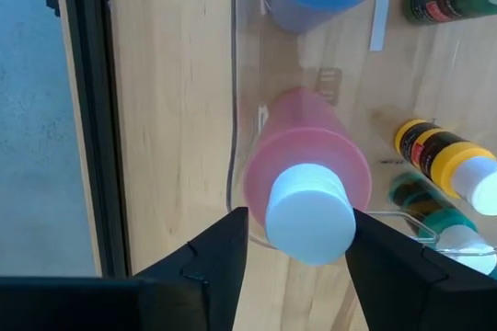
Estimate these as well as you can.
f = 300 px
[request] If you rotated the image a half turn, which side of the pink paint bottle at <307, 174> would the small green bottle at <428, 17> be on, right or left?
[reply] left
[request] Which side of the small green bottle at <428, 17>, left or right from the camera's view, is nearer to the pink paint bottle at <307, 174> for a hand to reach in?
[reply] left
[request] If the photo is rotated 90 degrees clockwise, which ends up farther left: the pink paint bottle at <307, 174> or the small green bottle at <428, 17>?
[reply] the pink paint bottle
[request] Suppose the pink paint bottle at <307, 174> and the small green bottle at <428, 17> traded spots. Would the pink paint bottle at <307, 174> then be nearer the camera than the small green bottle at <428, 17>?
[reply] no
[request] Which is safer from a crop that removes the bottom part of the photo, the small green bottle at <428, 17> or the pink paint bottle at <307, 174>?
[reply] the small green bottle
